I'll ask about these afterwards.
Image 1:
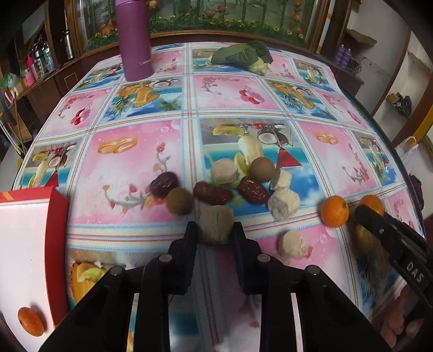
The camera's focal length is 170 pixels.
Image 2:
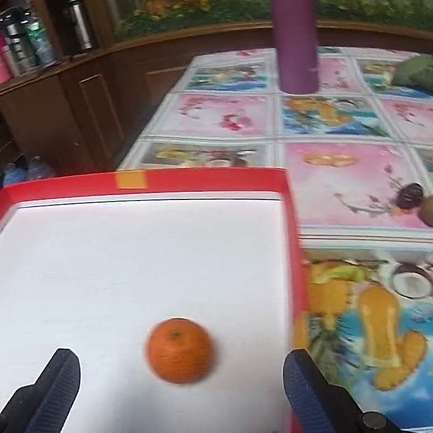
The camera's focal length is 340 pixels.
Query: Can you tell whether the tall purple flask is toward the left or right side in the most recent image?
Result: right
